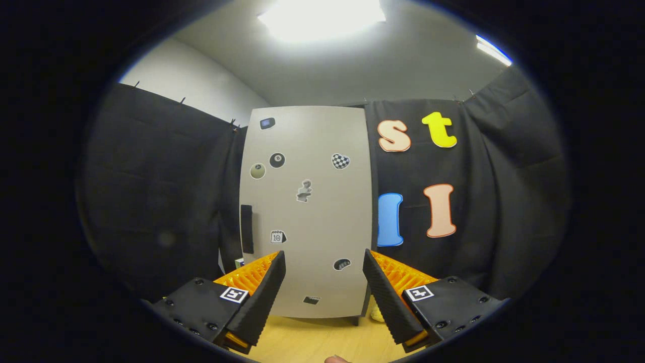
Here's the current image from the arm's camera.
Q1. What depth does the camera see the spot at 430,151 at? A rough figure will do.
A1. 643 mm

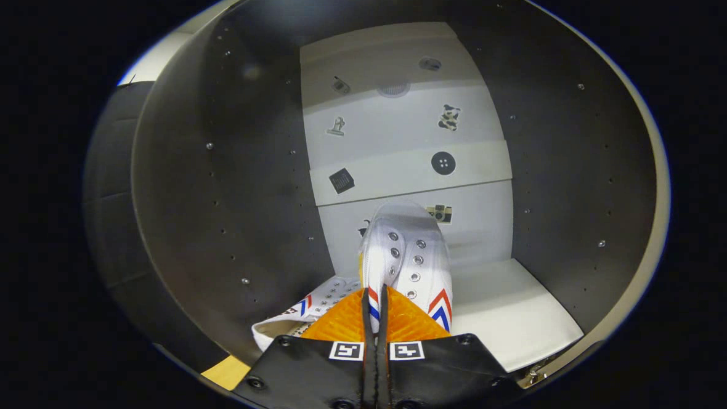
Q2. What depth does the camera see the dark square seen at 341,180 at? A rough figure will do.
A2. 337 mm

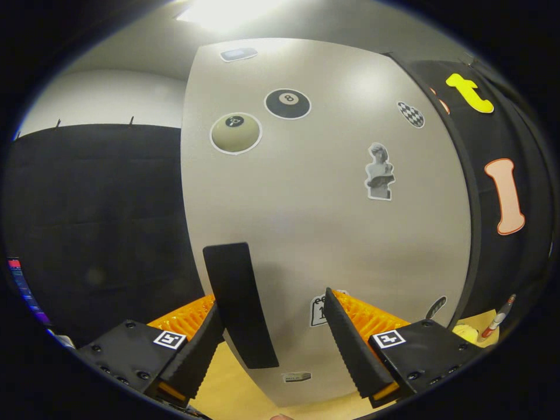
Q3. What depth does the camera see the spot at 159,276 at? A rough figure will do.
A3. 693 mm

